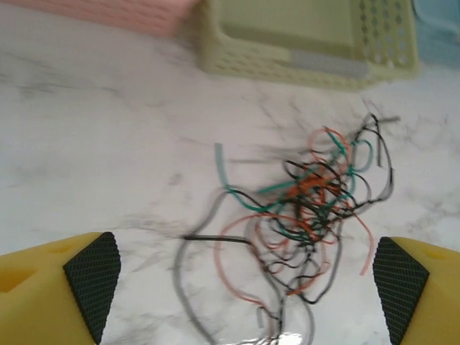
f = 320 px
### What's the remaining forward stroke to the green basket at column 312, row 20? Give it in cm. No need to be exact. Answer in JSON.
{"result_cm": 34}

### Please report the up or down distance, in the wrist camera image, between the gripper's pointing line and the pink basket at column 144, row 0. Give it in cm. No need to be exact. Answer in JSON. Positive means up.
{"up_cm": 5}

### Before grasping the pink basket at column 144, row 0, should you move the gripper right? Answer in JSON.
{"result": false}

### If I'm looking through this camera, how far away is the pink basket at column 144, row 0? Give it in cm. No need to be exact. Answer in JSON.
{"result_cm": 24}

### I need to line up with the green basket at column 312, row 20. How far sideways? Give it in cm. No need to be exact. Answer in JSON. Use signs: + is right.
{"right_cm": 7}

